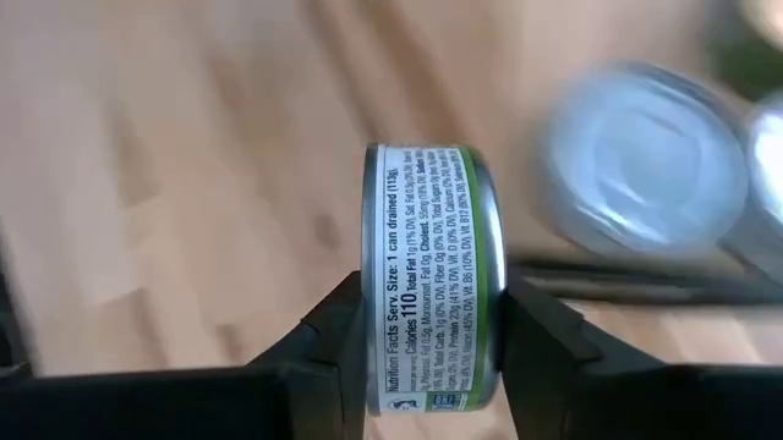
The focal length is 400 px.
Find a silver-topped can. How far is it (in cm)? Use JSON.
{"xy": [433, 257], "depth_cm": 9.1}
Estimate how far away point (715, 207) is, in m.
0.358
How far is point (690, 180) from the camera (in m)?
0.363
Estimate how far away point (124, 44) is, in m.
0.378
